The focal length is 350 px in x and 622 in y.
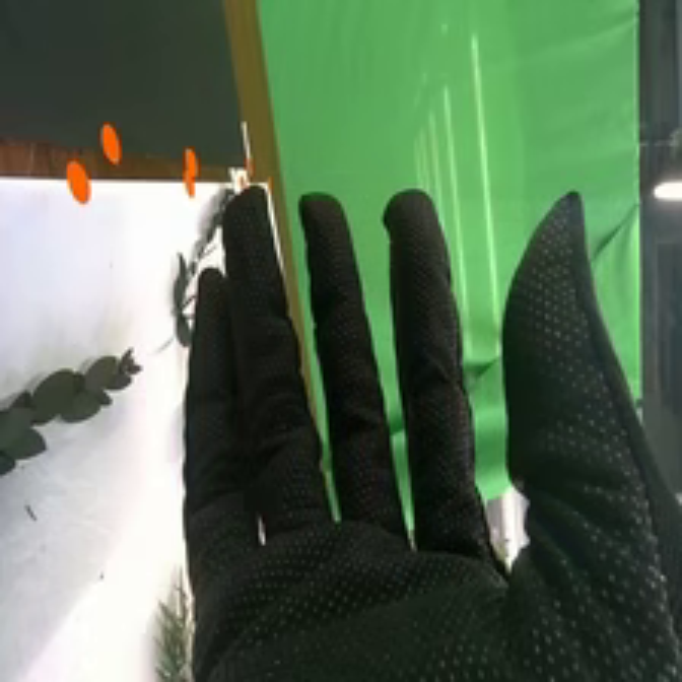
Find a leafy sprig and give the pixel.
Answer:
(65, 397)

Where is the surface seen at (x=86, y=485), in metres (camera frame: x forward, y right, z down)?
(0.176, -0.133, 0.043)

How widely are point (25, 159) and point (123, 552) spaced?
123 millimetres

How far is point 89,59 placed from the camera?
20.6 centimetres

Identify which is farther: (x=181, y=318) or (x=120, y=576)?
(x=181, y=318)

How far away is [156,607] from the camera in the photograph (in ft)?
0.695

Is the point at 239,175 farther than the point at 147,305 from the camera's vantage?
Yes

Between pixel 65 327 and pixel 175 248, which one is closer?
pixel 65 327

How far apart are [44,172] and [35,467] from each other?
0.082 metres

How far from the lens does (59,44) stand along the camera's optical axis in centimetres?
18.6

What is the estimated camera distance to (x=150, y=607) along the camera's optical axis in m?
0.207

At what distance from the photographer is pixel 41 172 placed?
0.551ft

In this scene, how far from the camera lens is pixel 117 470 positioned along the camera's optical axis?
19.5 centimetres

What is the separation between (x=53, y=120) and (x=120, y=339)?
2.84 inches

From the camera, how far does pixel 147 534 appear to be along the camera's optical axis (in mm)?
211

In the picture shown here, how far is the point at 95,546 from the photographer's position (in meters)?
0.178

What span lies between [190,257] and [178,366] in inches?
2.32

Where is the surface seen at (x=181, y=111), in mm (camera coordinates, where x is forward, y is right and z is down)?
(297, -142, -111)
